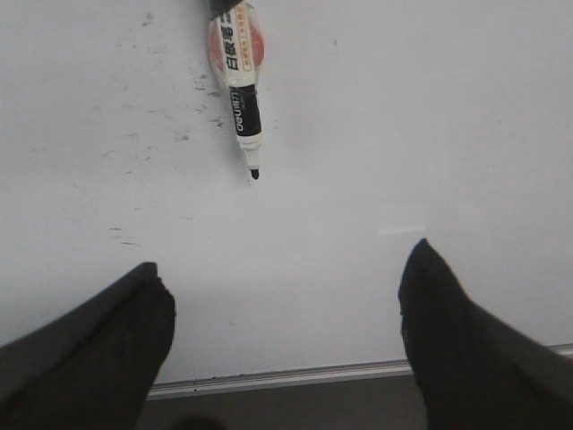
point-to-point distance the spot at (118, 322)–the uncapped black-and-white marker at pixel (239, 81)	163 millimetres
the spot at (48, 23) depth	227 millimetres
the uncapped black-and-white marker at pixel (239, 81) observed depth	225 millimetres
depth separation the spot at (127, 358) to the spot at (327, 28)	150 millimetres
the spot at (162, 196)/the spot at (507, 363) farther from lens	The spot at (162, 196)
